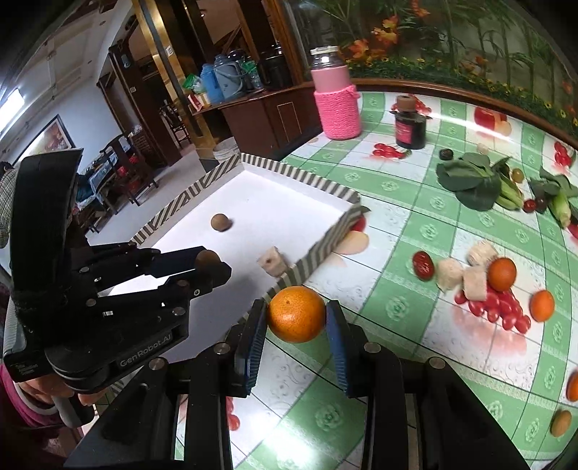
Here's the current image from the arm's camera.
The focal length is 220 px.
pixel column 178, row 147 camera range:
358 centimeters
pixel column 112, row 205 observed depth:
269 centimeters
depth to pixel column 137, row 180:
254 centimeters
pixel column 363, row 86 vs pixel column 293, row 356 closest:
Pixel column 293, row 356
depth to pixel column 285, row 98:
115 centimeters
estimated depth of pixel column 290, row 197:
29 centimeters
